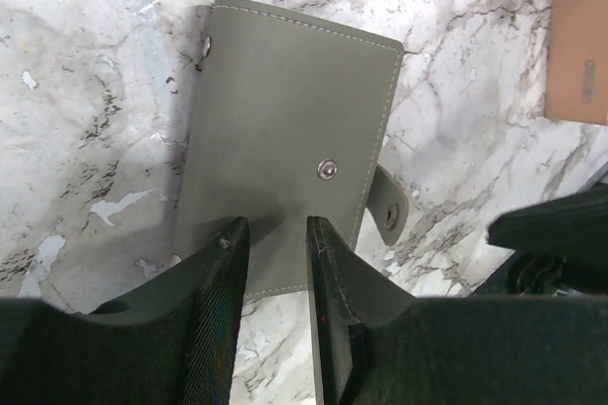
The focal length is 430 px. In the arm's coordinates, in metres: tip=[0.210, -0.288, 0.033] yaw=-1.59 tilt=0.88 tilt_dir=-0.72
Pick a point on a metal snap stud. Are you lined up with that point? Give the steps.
Metal snap stud: pixel (327, 169)
Spot straight below the gripper: (267, 221)
Offset right in the image ≈ 0.022 m
Offset up in the image ≈ 0.016 m
Image right, in the arm's axes = (cos(yaw), sin(yaw)) = (cos(-1.59), sin(-1.59)) = (-0.019, -1.000)
Image up, in the arm's axes = (-sin(yaw), cos(yaw)) = (1.000, -0.019)
Move = offset right * image right + offset up * image up = 0.022 * (-0.019, -1.000) + 0.016 * (1.000, -0.019) = (0.016, -0.022) m
Target = tip + move = (0.210, -0.288) + (0.016, -0.022) = (0.226, -0.310) m
Length of the move = sqrt(0.016^2 + (-0.022)^2) = 0.027 m
Lined up (within 0.02 m)? 0.027 >= 0.02, so no
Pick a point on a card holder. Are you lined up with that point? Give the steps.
Card holder: pixel (298, 77)
Spot straight below the gripper: (267, 221)
Offset right in the image ≈ 0.009 m
Offset up in the image ≈ 0.049 m
Image right, in the arm's axes = (cos(yaw), sin(yaw)) = (cos(-1.59), sin(-1.59)) = (-0.019, -1.000)
Image up, in the arm's axes = (-sin(yaw), cos(yaw)) = (1.000, -0.019)
Move = offset right * image right + offset up * image up = 0.009 * (-0.019, -1.000) + 0.049 * (1.000, -0.019) = (0.049, -0.010) m
Target = tip + move = (0.210, -0.288) + (0.049, -0.010) = (0.259, -0.298) m
Length of the move = sqrt(0.049^2 + (-0.010)^2) = 0.050 m
Lined up (within 0.02 m)? 0.050 >= 0.02, so no
